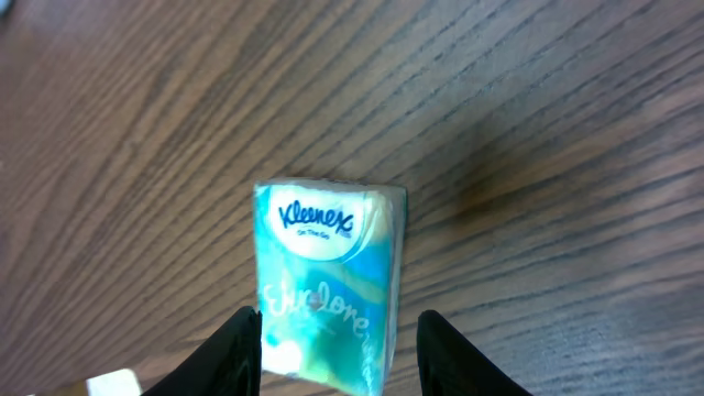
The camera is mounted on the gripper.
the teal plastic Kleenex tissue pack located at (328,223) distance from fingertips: 34 mm
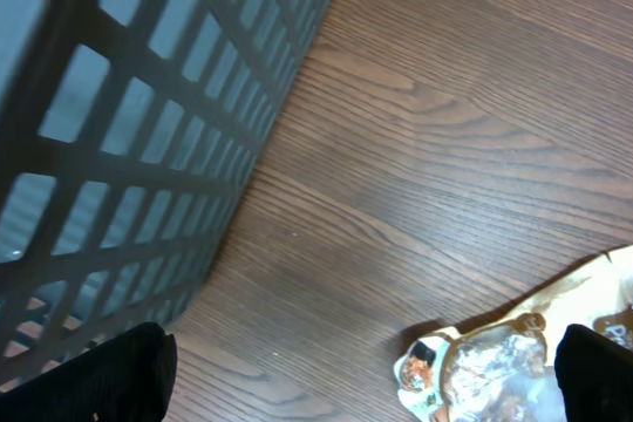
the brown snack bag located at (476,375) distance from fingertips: 250 mm
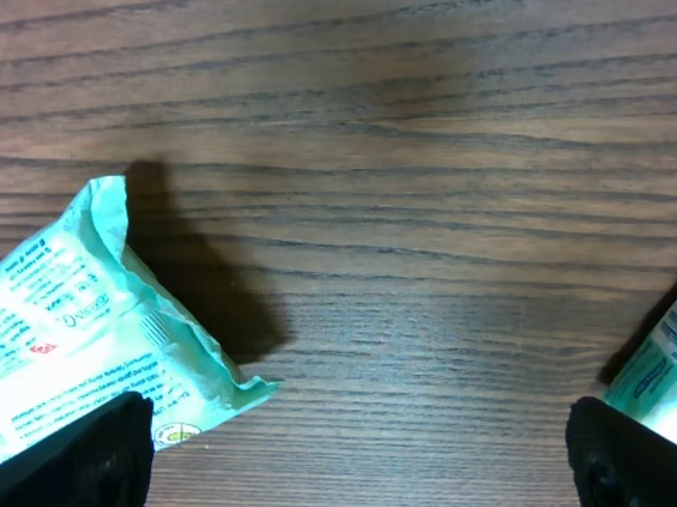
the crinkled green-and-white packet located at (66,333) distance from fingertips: 87 mm
